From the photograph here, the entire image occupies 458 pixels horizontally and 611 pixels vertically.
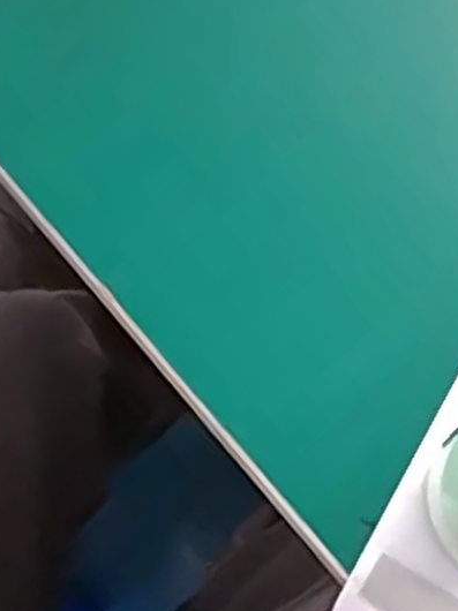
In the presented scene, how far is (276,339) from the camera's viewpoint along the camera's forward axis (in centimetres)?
70.1

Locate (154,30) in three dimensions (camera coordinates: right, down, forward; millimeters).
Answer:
(-56, -207, 647)

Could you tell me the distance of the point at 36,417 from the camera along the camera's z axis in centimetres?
54.1

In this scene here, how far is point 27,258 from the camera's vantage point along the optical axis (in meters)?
0.991

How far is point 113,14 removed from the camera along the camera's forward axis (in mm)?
619

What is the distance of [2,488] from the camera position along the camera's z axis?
0.509 meters

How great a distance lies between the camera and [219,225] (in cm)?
73.3

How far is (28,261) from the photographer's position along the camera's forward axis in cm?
99.0

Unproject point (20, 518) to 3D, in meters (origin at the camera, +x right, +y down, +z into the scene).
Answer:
(-0.120, 0.122, 0.506)

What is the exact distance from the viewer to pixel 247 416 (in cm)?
72.7

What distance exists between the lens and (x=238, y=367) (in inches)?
28.81

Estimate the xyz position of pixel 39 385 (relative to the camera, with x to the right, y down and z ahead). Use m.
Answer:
(-0.119, 0.050, 0.552)
